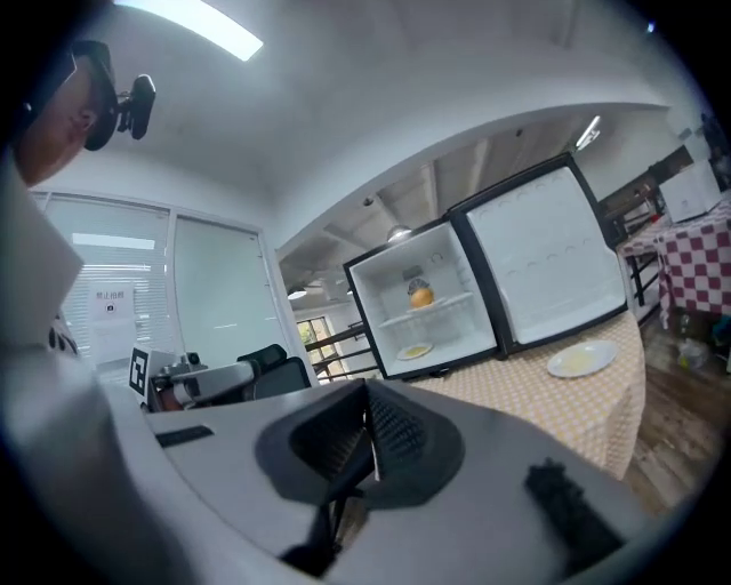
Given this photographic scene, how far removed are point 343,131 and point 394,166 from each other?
89.5cm

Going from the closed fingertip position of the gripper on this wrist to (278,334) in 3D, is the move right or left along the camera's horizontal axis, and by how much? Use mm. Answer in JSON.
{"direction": "left", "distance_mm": 855}

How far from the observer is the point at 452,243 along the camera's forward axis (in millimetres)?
516

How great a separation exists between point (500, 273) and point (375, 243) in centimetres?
409.1

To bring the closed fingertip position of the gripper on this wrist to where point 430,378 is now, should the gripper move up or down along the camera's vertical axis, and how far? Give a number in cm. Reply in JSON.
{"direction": "down", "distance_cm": 24.6}

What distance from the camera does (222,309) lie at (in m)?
1.16

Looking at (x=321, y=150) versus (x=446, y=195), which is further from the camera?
(x=446, y=195)

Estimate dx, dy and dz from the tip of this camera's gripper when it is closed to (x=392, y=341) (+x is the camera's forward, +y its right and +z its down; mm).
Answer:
(602, 118, 155)

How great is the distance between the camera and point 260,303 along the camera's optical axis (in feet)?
5.01

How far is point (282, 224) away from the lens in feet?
6.23

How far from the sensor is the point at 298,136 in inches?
68.60

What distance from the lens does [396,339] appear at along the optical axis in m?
0.76

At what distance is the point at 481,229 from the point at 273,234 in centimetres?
221.2

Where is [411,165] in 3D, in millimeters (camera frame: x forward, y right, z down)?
(1343, 416, -1158)

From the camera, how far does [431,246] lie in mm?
619

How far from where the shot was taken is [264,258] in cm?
174.2

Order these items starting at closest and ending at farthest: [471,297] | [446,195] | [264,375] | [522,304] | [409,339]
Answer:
[522,304], [471,297], [409,339], [264,375], [446,195]

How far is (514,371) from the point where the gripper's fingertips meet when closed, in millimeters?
477

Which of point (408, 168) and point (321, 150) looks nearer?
point (408, 168)

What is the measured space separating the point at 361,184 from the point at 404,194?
2.89 m

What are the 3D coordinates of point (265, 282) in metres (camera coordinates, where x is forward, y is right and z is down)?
(1.670, -1.059, -0.096)

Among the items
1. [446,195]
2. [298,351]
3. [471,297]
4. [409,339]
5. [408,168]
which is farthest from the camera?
[446,195]

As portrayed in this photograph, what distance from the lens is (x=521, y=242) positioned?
347 millimetres

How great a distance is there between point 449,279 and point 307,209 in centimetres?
166.8

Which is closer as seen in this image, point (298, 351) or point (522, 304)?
point (522, 304)

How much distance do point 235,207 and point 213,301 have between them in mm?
1144

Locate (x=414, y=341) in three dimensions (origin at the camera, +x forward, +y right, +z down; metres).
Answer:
(0.744, 0.215, 0.221)
